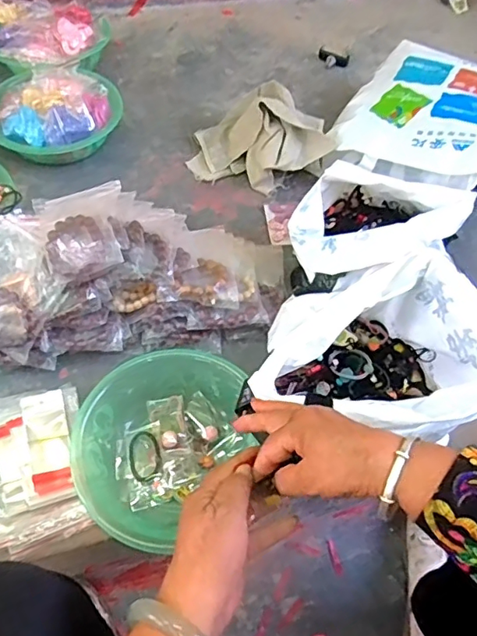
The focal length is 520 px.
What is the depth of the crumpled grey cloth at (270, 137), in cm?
93.6
